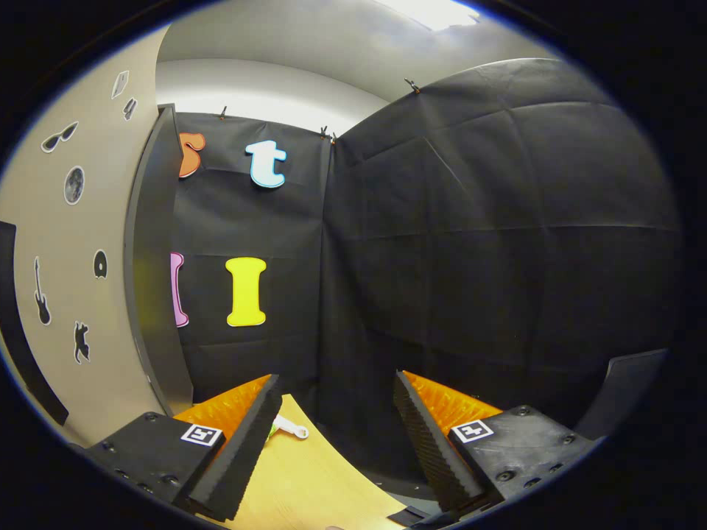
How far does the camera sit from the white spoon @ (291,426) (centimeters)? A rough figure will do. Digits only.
56
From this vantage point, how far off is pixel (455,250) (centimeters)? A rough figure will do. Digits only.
62
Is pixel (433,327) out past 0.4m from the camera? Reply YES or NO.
YES
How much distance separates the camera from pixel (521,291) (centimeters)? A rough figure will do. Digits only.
47
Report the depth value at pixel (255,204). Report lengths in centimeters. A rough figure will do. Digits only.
93
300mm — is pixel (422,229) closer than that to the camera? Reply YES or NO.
NO
